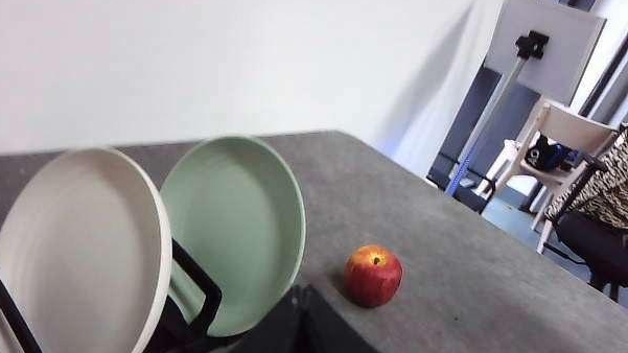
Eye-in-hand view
Q: Based on the image, should the gripper go right or left to line up with the white plate at pixel column 80, row 259?
A: Left
Q: Does the green plate at pixel column 232, row 196 appear to the left or to the right of the white plate at pixel column 80, row 259 in the frame?
A: Right
Q: In the camera image, is the white plate at pixel column 80, row 259 up or down from the green plate at pixel column 232, row 196?
A: Down
